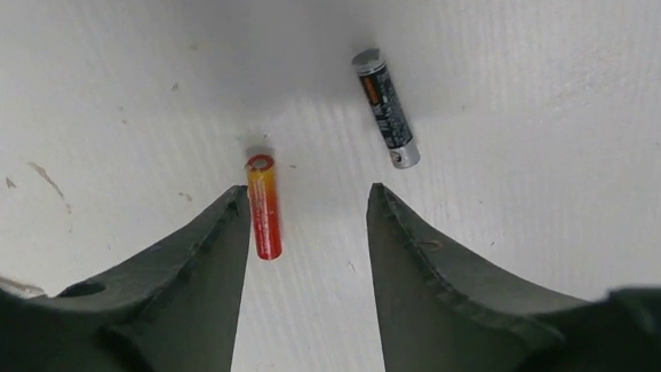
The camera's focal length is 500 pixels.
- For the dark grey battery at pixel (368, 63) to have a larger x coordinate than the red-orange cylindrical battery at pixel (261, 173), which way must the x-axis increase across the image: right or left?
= right
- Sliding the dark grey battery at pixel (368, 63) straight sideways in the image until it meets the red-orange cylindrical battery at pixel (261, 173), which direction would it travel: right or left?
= left
